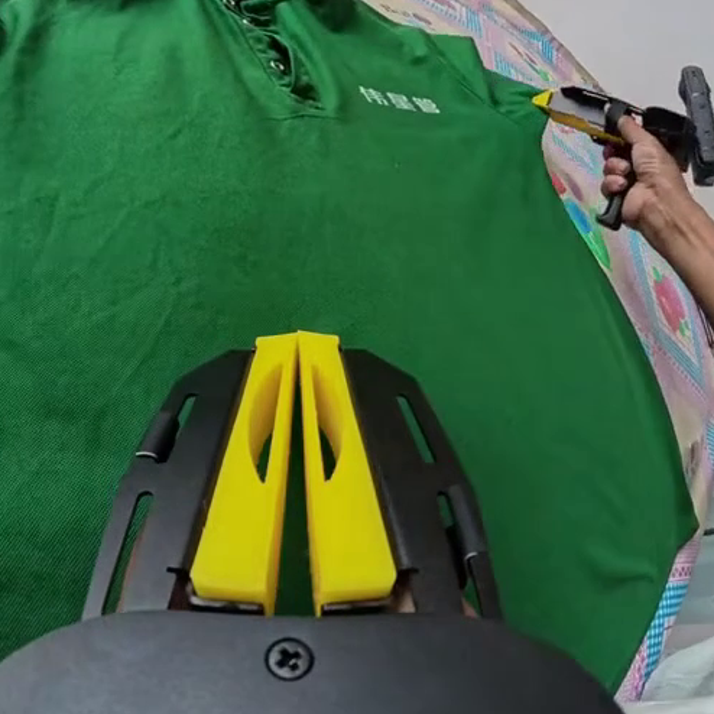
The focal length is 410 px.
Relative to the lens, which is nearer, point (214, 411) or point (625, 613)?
point (214, 411)

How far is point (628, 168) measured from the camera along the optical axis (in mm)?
321

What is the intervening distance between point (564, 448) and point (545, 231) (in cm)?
20.5

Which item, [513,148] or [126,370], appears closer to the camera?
[126,370]

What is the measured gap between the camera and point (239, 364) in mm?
106

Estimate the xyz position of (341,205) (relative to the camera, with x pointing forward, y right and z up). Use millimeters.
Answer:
(237, -8, 91)

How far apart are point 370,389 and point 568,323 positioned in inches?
10.98

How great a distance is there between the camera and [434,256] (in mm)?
260

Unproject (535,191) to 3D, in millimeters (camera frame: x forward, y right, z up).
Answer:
(380, 187, 167)

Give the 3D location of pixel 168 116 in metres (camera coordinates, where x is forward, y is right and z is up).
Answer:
(0.199, -0.108, 0.144)

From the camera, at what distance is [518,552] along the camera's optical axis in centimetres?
21.4

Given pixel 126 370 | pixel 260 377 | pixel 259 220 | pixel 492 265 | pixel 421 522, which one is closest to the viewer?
pixel 421 522

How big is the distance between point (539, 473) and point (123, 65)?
14.86 inches

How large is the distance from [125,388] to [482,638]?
14.8 cm

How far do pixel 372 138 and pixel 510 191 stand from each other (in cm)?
15.2

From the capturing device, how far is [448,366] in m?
0.232

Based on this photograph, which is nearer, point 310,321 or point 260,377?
point 260,377

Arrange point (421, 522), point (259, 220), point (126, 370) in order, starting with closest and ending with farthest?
point (421, 522) → point (126, 370) → point (259, 220)

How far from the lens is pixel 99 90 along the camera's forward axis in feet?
0.595

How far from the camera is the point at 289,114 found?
0.808ft

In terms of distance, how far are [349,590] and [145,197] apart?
19.5cm

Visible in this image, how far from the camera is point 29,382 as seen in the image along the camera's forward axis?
125mm

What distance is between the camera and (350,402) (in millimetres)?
100
